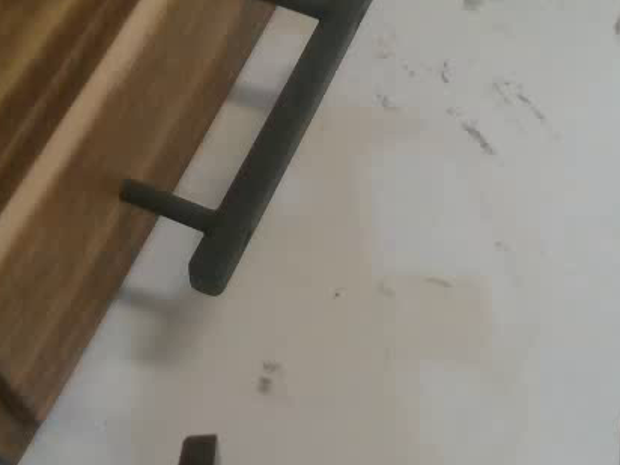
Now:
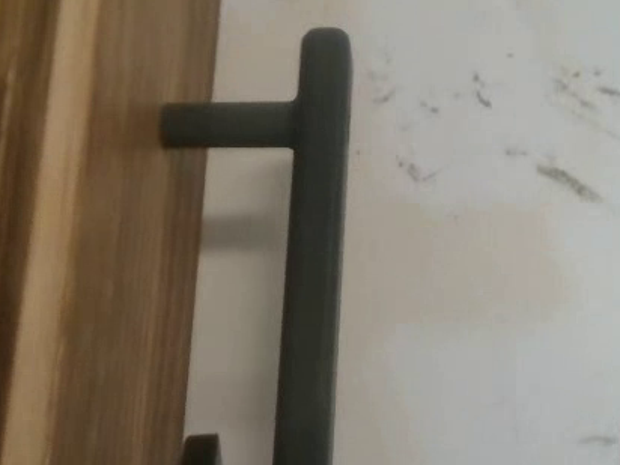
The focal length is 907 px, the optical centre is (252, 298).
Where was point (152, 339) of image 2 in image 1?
[189, 100]
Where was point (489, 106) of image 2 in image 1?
[447, 82]
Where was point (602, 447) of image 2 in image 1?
[440, 288]
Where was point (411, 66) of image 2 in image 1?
[407, 45]
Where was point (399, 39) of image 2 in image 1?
[406, 28]
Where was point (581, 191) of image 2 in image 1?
[485, 146]
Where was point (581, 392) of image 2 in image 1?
[439, 254]
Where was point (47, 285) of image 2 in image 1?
out of view
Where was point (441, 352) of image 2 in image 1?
[361, 206]
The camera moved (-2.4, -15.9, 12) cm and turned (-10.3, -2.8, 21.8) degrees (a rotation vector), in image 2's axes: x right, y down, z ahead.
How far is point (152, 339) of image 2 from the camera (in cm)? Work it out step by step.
Same point in image 1: (189, 100)
Lens distortion: small
Corrected for the turn = (189, 100) rotated by (10.3, 2.8, -21.8) degrees = (126, -42)
Disparity in y = -42 - 339 = -381 px
Pixels from centre = -42 - 298 = -340 px
Depth = (focal length × move down - pixels from centre × move ahead) / disparity = (907 × (-15.9) - (-340) × 12) / (-381) = (-14421.3 - (-4080)) / (-381) = -10341.3 / (-381) = 27.1 cm
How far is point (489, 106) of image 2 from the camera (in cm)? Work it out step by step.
Same point in image 1: (447, 82)
Lens distortion: small
Corrected for the turn = (447, 82) rotated by (10.3, 2.8, -21.8) degrees = (374, -172)
Disparity in y = -172 - 106 = -278 px
Pixels from centre = -172 - 298 = -470 px
Depth = (focal length × move down - pixels from centre × move ahead) / disparity = (907 × (-15.9) - (-470) × 12) / (-278) = (-14421.3 - (-5640)) / (-278) = -8781.3 / (-278) = 31.6 cm
